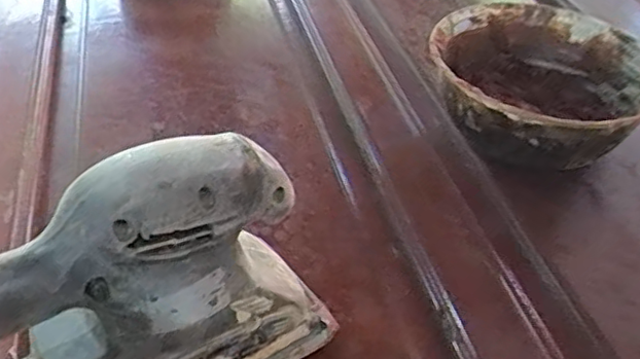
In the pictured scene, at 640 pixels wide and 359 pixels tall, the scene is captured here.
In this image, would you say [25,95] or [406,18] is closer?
[25,95]

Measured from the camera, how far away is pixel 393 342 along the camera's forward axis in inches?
16.66

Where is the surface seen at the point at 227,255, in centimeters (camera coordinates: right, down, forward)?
(-4.9, 4.0, 33.5)

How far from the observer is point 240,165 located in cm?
32.9

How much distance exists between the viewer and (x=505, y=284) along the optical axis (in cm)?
47.1

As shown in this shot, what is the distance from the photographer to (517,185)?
22.67 inches

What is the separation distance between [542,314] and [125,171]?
0.31 m

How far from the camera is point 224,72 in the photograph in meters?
0.67

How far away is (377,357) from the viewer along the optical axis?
41.2 centimetres

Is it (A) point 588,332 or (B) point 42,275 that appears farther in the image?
(A) point 588,332

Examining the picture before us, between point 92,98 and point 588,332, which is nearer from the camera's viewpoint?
point 588,332

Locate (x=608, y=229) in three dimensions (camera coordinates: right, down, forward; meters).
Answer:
(0.245, 0.043, 0.530)

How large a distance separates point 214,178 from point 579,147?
34.5 centimetres

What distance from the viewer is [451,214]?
534 millimetres

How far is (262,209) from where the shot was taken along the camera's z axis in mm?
338

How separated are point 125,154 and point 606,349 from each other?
1.145 feet

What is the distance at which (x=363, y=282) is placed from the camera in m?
0.46

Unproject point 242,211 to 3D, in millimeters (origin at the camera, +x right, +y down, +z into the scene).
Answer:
(-40, 16, 327)

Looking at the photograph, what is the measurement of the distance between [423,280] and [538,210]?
0.15 m

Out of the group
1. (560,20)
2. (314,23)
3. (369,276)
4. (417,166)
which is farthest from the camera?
(314,23)

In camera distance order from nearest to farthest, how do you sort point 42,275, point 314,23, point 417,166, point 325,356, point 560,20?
point 42,275, point 325,356, point 417,166, point 560,20, point 314,23

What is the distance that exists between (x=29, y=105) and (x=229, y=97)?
7.49 inches

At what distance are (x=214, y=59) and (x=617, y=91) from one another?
0.43 meters
